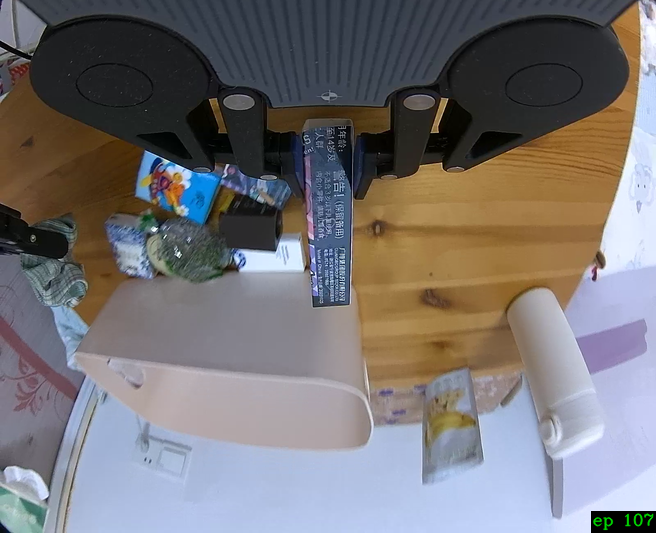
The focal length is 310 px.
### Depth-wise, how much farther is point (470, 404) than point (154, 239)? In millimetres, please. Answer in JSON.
{"result_mm": 119}

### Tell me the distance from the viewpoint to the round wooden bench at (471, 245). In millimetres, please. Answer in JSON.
{"result_mm": 254}

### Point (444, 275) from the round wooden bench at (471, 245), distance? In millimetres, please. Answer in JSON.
{"result_mm": 41}

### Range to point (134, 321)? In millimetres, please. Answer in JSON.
{"result_mm": 232}

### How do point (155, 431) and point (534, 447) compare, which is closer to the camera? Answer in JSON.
{"result": "point (534, 447)"}

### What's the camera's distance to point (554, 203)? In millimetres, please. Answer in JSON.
{"result_mm": 215}

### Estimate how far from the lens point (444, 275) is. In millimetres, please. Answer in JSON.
{"result_mm": 280}

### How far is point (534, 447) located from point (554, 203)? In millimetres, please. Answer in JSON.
{"result_mm": 561}

